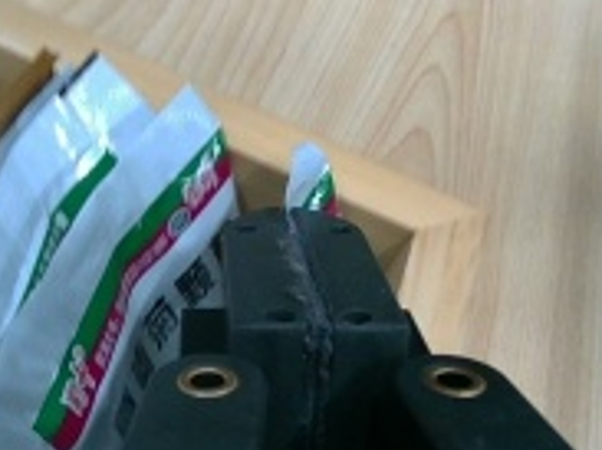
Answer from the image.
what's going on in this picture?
a black robot gripper is over a wooden box with shiny white packets in it, on a light wood-grain surface.
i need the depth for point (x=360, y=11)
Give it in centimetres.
29
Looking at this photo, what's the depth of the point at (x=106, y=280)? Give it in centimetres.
10
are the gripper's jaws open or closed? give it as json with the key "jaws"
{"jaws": "closed"}
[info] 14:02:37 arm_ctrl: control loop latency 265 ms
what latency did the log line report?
the log line reported a latency of 265 ms.
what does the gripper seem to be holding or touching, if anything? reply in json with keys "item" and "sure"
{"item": "possibly a white packet with a green and red stripe, at the fingertips", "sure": false}
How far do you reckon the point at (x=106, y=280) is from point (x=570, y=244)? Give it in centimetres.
19
